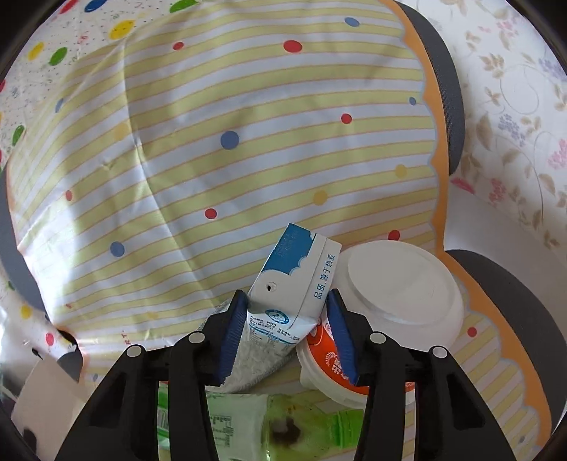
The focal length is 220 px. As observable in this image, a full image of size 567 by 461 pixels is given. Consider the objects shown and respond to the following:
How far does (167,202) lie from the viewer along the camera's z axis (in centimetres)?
15.5

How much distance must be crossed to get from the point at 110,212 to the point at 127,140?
0.062 meters

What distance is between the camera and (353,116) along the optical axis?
0.162 metres

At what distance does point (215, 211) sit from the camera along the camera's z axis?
172 millimetres

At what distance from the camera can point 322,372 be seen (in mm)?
137

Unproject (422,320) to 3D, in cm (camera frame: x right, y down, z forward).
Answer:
(7.8, 4.5, 10.1)

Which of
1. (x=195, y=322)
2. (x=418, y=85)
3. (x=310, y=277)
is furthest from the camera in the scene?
(x=195, y=322)

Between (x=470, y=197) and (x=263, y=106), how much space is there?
0.536 metres

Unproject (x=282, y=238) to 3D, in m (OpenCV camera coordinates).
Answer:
(-0.002, -0.002, 0.140)

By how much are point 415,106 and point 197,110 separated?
202 mm

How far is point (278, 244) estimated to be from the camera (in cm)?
13.7

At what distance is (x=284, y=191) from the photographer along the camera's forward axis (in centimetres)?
18.1

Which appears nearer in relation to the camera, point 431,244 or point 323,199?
point 323,199

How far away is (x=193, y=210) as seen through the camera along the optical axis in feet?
0.542

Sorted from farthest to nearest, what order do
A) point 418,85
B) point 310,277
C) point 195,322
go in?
point 195,322
point 418,85
point 310,277

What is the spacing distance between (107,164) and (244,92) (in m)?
0.124

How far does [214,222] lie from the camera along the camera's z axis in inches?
6.93

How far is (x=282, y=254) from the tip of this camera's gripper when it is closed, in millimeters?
29

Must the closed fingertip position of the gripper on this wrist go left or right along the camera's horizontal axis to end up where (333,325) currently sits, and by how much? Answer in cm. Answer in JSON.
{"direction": "right", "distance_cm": 2.3}

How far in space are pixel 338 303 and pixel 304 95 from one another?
0.511ft

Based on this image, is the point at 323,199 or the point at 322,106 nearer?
the point at 322,106

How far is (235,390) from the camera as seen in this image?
0.165m

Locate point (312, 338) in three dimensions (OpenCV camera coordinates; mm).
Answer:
(19, 70, 147)

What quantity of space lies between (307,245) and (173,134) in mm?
130

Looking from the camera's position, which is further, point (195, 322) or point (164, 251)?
point (195, 322)

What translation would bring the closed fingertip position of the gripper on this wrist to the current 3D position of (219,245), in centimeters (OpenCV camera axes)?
(-6.0, -3.3, 5.9)

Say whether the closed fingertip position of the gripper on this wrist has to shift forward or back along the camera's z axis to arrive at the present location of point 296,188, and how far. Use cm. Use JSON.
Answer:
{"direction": "forward", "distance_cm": 5.4}
